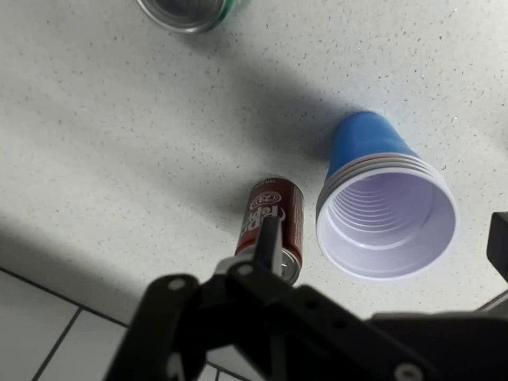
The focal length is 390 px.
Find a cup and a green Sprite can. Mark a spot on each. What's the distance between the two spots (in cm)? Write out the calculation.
Cup: at (385, 207), depth ≈ 32.0 cm
Green Sprite can: at (188, 16), depth ≈ 22.0 cm
Gap across the image ≈ 17.2 cm
Depth gap = 32.0 - 22.0 = 10.0 cm
Straight-line distance = √(gap across the image² + depth gap²) = √(17.2² + 10.0²) = 19.9 cm
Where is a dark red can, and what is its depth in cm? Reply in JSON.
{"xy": [277, 199], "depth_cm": 36.0}
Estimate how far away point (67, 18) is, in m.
0.324
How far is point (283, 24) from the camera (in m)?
0.322
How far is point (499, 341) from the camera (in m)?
0.087
